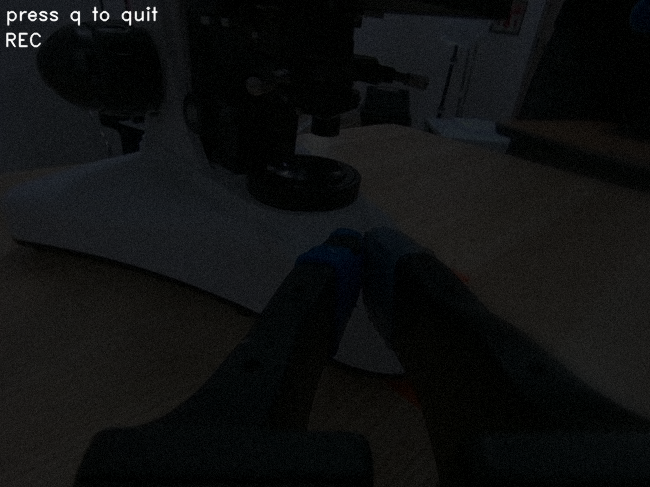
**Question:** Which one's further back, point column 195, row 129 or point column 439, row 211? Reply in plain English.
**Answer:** Comparing point column 195, row 129 with point column 439, row 211, the object at greater depth is point column 439, row 211.

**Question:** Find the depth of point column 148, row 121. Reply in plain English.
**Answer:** In camera coordinates, point column 148, row 121 has a depth of 0.277m.

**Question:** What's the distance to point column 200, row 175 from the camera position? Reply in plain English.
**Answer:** The distance between the lens and point column 200, row 175 is 0.237m.

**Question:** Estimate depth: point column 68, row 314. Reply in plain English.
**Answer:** Point column 68, row 314 appears at a camera distance of 0.228m.

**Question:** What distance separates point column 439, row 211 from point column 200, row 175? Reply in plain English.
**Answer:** The direct distance between point column 439, row 211 and point column 200, row 175 works out to 0.262m.

